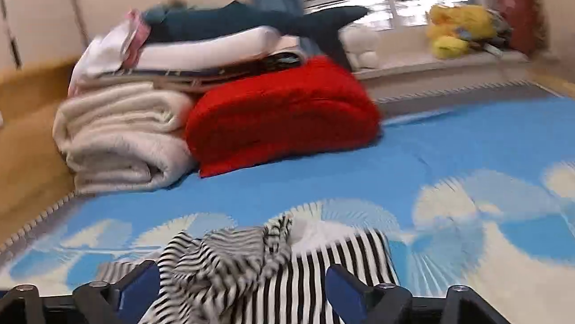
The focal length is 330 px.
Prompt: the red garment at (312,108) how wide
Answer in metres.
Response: approx. 0.250 m

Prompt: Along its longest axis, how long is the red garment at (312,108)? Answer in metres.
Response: approx. 0.550 m

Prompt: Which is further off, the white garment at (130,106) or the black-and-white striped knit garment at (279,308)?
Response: the white garment

